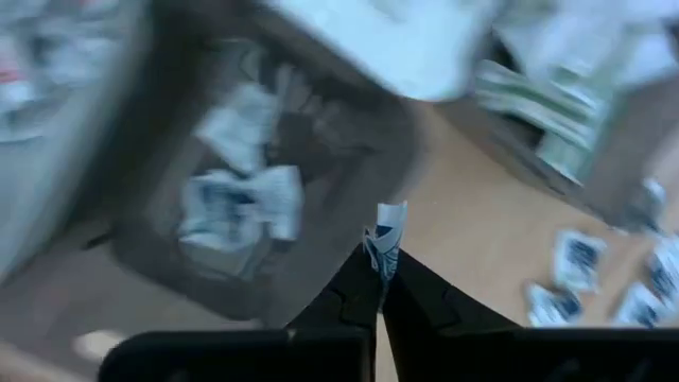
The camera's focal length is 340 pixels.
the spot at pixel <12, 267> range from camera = 6.3 in.
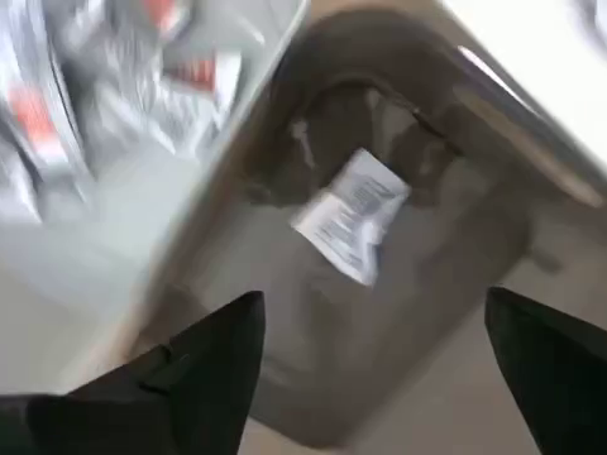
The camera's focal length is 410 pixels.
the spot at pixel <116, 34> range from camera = 6.1 in.
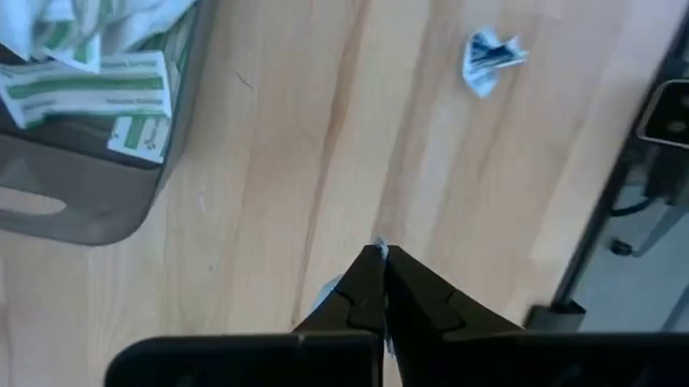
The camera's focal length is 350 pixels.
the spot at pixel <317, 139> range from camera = 8.8 in.
